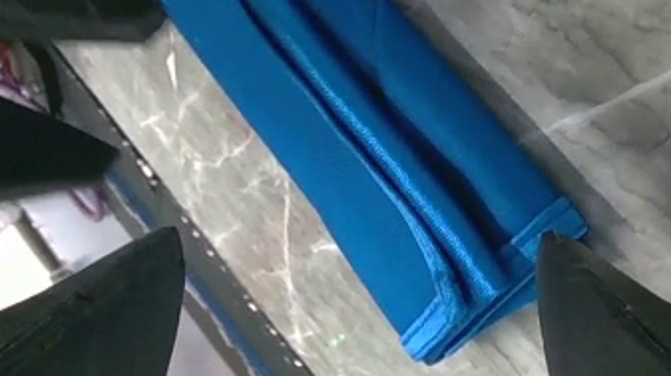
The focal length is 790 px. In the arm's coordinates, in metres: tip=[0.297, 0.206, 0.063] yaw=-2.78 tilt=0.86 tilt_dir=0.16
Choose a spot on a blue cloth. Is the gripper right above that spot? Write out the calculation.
Blue cloth: pixel (433, 199)
Going straight down, the gripper lands at: (500, 159)
Error right in the picture ≈ -0.008 m
Error up in the picture ≈ -0.010 m
Picture right, in the arm's axes = (cos(yaw), sin(yaw)) = (cos(-2.78), sin(-2.78)) = (-0.935, -0.354)
Picture up, in the arm's axes = (-sin(yaw), cos(yaw)) = (0.354, -0.935)
Move = error right × picture right + error up × picture up = -0.008 × (-0.935, -0.354) + (-0.010) × (0.354, -0.935) = (0.004, 0.012) m
New position = tip + move = (0.297, 0.206) + (0.004, 0.012) = (0.301, 0.218) m
Distance to move = √(0.004² + 0.012²) = 0.013 m
Lined up (within 0.02 m)? 0.013 < 0.02, so yes
